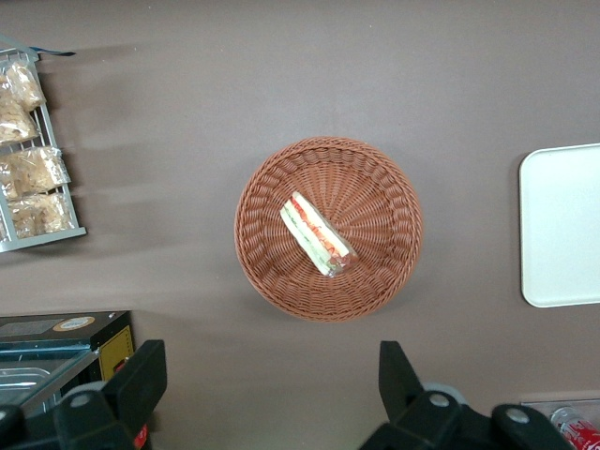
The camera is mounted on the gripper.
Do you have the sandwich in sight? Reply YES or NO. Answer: YES
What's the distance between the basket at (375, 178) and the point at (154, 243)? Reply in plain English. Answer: The basket at (375, 178) and the point at (154, 243) sit about 39.9 cm from each other.
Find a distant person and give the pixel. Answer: There isn't a distant person in this view.
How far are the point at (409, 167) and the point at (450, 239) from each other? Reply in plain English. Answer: The distance separating the point at (409, 167) and the point at (450, 239) is roughly 14.2 cm.
